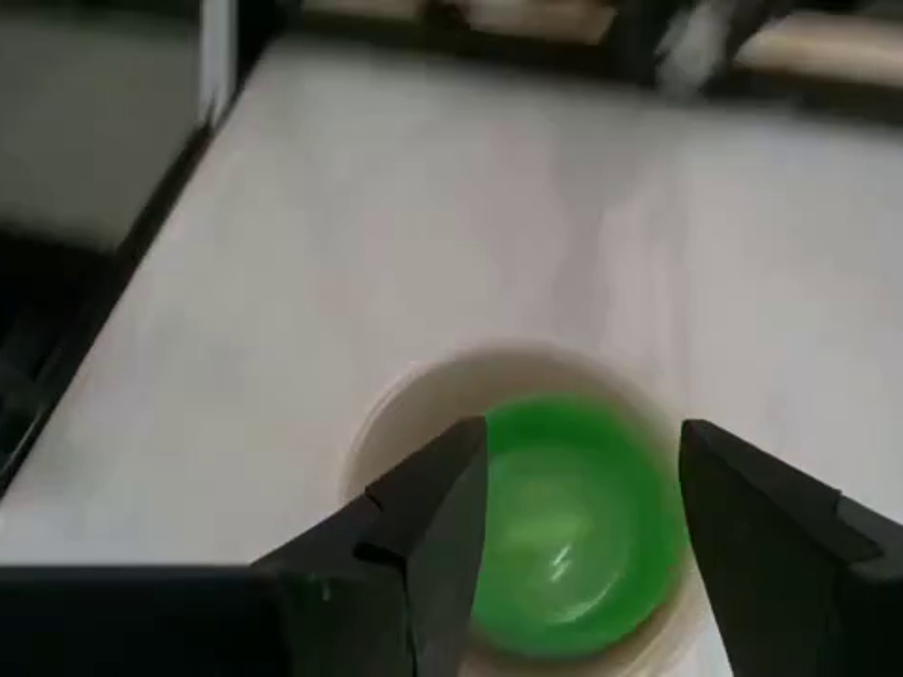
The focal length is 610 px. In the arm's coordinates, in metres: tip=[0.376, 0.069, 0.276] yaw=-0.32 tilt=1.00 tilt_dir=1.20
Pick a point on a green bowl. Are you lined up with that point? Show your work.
Green bowl: pixel (587, 461)
Going straight down, the gripper lands at: (504, 668)
Error right in the image ≈ 0.040 m
Error up in the image ≈ 0.091 m
Image right, in the arm's axes = (cos(yaw), sin(yaw)) = (cos(-0.32), sin(-0.32)) = (0.949, -0.315)
Image up, in the arm's axes = (-sin(yaw), cos(yaw)) = (0.315, 0.949)
Move = error right × image right + error up × image up = 0.040 × (0.949, -0.315) + 0.091 × (0.315, 0.949) = (0.067, 0.074) m
New position = tip + move = (0.376, 0.069) + (0.067, 0.074) = (0.443, 0.143) m
Distance to move = √(0.067² + 0.074²) = 0.100 m
Lined up (within 0.02 m)? 0.100 ≥ 0.02, so no
